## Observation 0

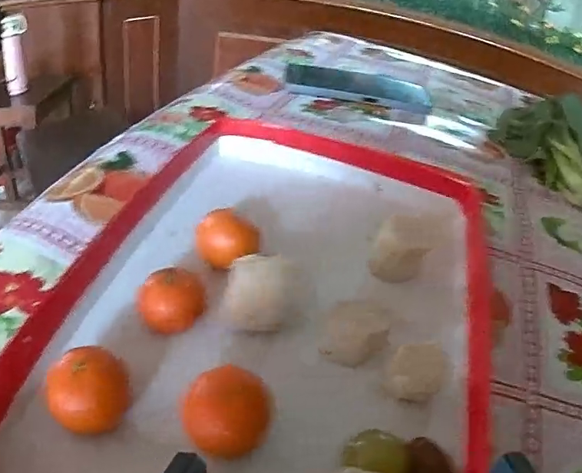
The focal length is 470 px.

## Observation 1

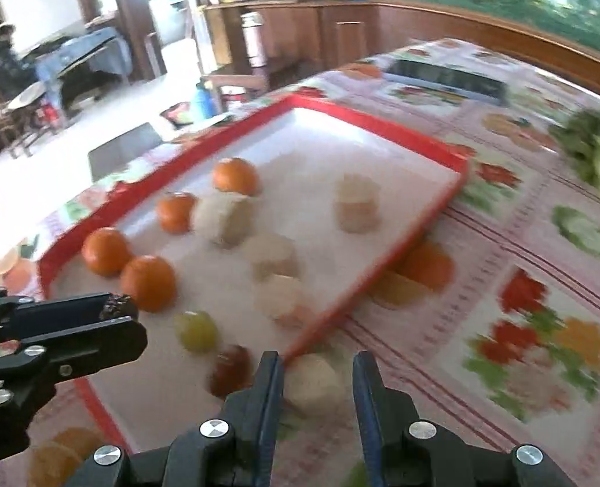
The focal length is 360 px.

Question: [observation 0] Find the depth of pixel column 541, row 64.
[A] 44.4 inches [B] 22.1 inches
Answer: A

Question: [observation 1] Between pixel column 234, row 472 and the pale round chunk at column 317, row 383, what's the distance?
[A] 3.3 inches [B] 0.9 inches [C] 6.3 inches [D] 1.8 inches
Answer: A

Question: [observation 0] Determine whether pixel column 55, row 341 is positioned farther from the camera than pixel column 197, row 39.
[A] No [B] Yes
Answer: A

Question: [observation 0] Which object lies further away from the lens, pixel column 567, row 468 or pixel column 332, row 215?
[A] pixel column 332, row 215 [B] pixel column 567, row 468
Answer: A

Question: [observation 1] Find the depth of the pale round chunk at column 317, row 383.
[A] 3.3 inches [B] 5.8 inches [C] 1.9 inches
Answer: B

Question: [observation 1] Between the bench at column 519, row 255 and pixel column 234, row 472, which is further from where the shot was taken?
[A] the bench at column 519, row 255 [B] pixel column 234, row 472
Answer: A

